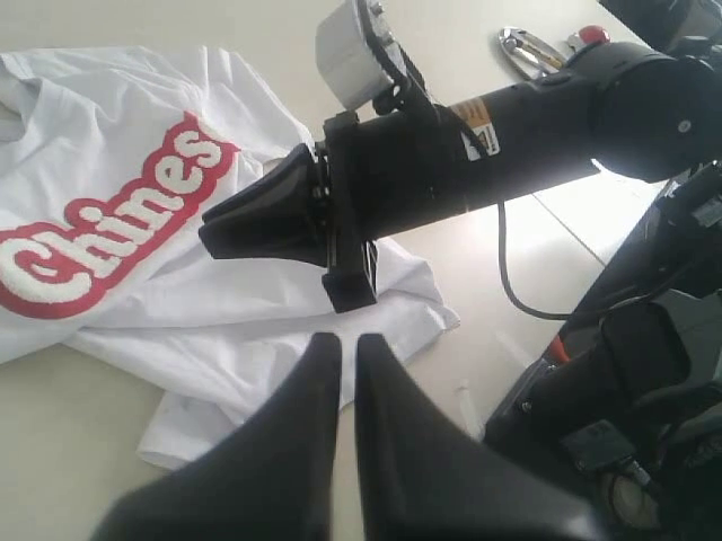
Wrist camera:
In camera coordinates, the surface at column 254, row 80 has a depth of seven hundred forty-seven millimetres.
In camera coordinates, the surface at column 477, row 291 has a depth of seven hundred twenty-one millimetres.
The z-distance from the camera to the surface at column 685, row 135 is two hundred eighty millimetres.
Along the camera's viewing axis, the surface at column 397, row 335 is five hundred ninety millimetres out.
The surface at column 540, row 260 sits eight hundred thirty-five millimetres from the camera.
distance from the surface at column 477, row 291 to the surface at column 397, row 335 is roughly one hundred seventy-seven millimetres
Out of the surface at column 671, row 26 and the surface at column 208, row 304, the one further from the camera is the surface at column 671, row 26.
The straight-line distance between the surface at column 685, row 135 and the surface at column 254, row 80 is five hundred eighty-one millimetres.
